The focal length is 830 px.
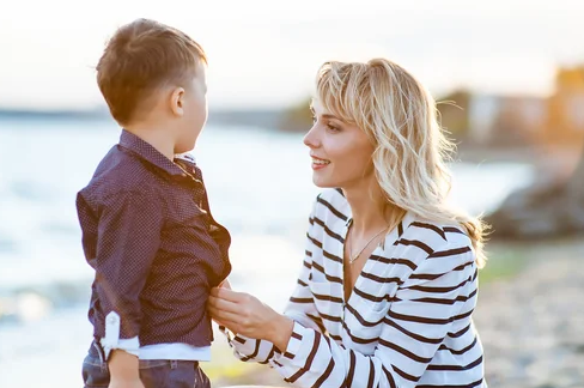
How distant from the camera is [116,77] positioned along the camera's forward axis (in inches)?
86.8

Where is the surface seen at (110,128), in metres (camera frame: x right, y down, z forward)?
(-10.85, -3.90, 49.77)

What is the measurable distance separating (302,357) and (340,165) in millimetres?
701

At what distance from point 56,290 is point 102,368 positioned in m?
8.52

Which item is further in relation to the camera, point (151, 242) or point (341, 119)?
point (341, 119)

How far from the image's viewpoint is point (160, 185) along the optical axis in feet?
7.39

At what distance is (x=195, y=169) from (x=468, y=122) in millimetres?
58201

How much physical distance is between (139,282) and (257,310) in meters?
0.45

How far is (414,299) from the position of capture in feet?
8.63

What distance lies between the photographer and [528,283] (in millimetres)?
10612

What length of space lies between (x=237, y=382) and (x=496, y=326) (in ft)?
9.95

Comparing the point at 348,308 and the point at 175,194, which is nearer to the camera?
the point at 175,194

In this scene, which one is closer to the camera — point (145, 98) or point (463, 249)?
point (145, 98)

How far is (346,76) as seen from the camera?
284 centimetres

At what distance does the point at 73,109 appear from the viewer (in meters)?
42.4

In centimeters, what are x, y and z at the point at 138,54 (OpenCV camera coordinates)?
(-41, -37, 220)

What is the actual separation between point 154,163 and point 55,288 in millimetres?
8711

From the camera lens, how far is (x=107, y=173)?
87.5 inches

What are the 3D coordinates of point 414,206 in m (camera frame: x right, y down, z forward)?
(0.40, 0.04, 2.69)

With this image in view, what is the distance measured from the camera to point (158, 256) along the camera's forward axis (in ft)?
7.43

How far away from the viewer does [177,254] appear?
7.52ft
